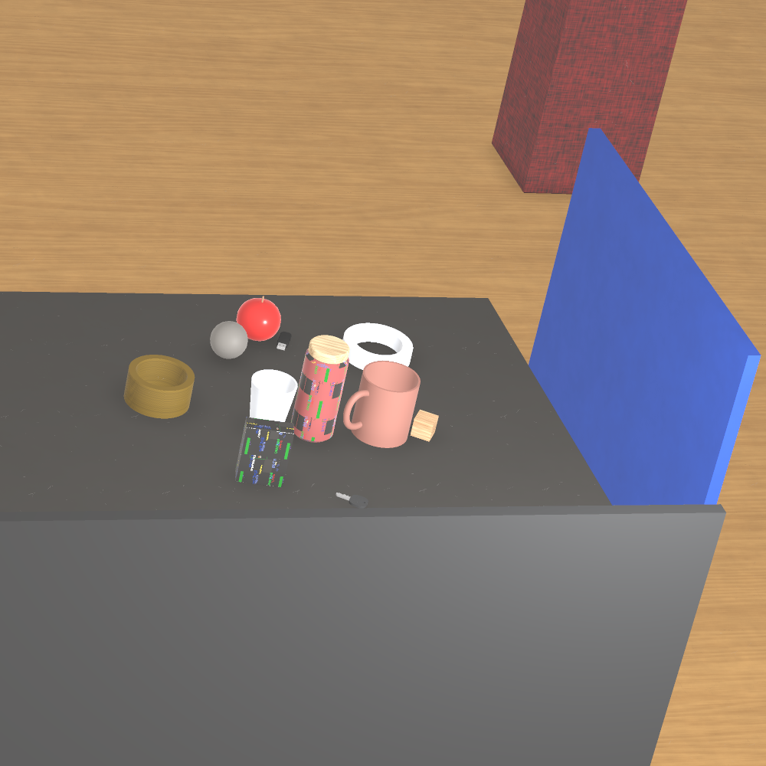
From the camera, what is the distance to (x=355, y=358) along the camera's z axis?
4.86m

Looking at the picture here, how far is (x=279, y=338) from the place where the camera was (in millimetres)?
4873

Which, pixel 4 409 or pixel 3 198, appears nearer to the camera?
pixel 4 409

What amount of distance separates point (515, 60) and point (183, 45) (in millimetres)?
835

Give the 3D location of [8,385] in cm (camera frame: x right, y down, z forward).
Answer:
(-54.2, 0.4, 462.8)

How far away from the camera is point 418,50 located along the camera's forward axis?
7.91m

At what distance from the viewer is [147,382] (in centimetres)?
461.7

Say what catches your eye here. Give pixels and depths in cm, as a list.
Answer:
- block (424, 425): 471.0 cm
- cup (271, 394): 459.6 cm

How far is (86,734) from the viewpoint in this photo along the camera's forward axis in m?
4.23

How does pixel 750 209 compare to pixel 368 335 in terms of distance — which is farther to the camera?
pixel 750 209

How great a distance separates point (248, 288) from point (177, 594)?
8.668 feet

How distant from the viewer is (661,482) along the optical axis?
187.38 inches

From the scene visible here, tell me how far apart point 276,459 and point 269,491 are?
1.87 inches

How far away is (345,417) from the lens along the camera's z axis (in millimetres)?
4643

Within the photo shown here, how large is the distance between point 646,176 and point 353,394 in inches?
119.53

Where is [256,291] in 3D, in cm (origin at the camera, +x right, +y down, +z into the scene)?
(-26.6, -19.3, 674.0)

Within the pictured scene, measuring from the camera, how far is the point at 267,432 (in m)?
4.49

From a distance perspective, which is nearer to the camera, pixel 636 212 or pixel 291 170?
pixel 636 212
